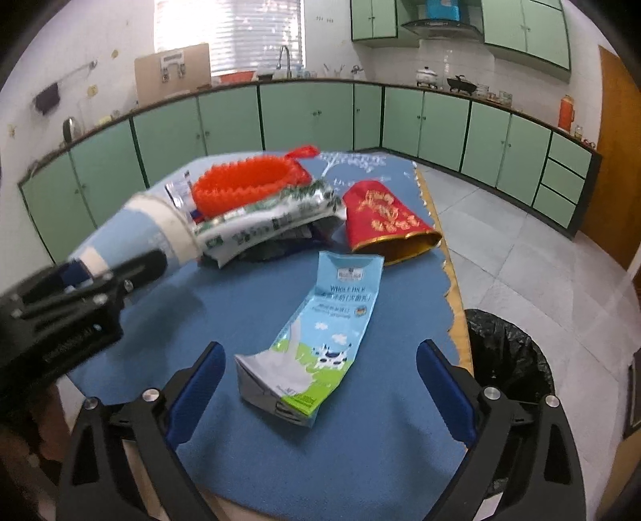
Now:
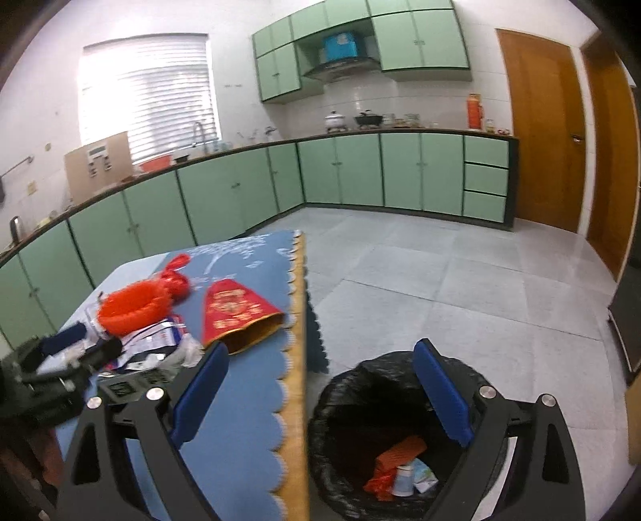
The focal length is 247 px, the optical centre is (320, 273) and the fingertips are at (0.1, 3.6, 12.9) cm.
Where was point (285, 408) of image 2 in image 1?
[454, 329]
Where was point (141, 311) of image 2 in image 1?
[265, 188]
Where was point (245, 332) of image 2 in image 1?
[402, 243]
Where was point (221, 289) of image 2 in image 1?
[372, 188]
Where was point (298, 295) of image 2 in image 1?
[435, 221]
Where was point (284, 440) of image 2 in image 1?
[459, 363]
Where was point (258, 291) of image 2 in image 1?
[405, 203]
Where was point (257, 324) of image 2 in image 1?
[417, 237]
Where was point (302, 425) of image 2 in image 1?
[469, 350]
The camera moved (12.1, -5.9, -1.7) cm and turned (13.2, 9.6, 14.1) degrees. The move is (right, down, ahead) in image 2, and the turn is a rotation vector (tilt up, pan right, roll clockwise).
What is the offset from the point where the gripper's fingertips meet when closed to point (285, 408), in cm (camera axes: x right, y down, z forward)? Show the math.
Match in image 1: (454, 329)
Lens distortion: too large to triangulate
Depth by eye ≈ 19.2 cm
Right of the camera ≈ -3.1 cm
Down from the camera ≈ 11.9 cm
From the fingertips = (right, down, depth) - fingertips = (-3.1, 11.9, 19.2) - (0.1, 3.6, 12.9) = (-3.2, 8.3, 6.3) cm
If I closed now, would that point be between the fingertips? no
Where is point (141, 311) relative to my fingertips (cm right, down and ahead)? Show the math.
Match in image 1: (265, 188)
Lens distortion: too large to triangulate
Depth by eye ≈ 25.1 cm
Right of the camera ≈ -22.8 cm
Down from the camera ≈ 4.8 cm
From the fingertips = (right, down, depth) - fingertips = (-22.8, 4.8, 25.1) - (0.1, 3.6, 12.9) = (-22.9, 1.2, 12.2) cm
If I closed now, would that point be between the fingertips? no
